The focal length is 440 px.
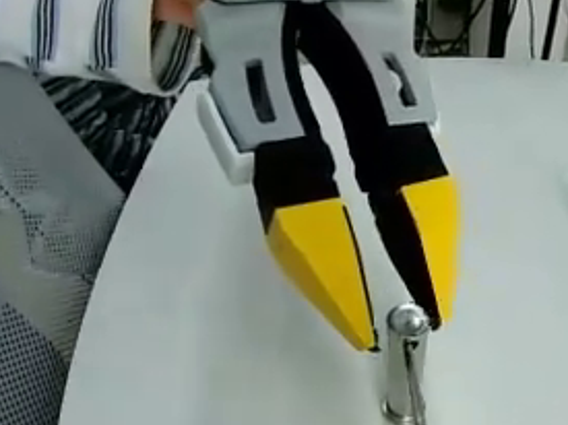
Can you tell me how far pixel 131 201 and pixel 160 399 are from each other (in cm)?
17.6

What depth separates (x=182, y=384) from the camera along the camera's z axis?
0.631 feet

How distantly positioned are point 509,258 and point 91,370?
23.9 cm

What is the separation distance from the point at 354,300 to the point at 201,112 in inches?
3.12

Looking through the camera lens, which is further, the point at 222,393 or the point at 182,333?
the point at 182,333

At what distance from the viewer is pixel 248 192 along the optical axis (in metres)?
0.307

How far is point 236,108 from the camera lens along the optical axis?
138 mm

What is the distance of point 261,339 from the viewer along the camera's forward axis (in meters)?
0.207

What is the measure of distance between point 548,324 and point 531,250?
56 mm

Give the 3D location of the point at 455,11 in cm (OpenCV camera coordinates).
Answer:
(85.7, -111.5, 205.9)

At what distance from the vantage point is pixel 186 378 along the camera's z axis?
19.5cm

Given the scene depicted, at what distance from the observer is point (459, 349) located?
0.598 ft

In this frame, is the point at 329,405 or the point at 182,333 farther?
the point at 182,333

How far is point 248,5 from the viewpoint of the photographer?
0.491 feet

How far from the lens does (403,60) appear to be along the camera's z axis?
0.510 ft

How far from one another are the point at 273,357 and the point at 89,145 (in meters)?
0.570

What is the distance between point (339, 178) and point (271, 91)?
172 millimetres

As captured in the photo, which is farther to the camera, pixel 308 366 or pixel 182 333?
pixel 182 333

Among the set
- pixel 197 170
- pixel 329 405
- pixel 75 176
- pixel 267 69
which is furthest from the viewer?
pixel 197 170

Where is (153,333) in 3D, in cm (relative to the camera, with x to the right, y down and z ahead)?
(-7.2, 6.1, 22.0)

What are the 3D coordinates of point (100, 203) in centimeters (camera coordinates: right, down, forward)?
(-14.3, -0.9, 31.7)

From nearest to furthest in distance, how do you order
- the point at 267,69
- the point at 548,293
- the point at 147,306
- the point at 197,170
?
the point at 267,69 < the point at 548,293 < the point at 147,306 < the point at 197,170

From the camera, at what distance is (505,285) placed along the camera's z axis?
20.7 centimetres
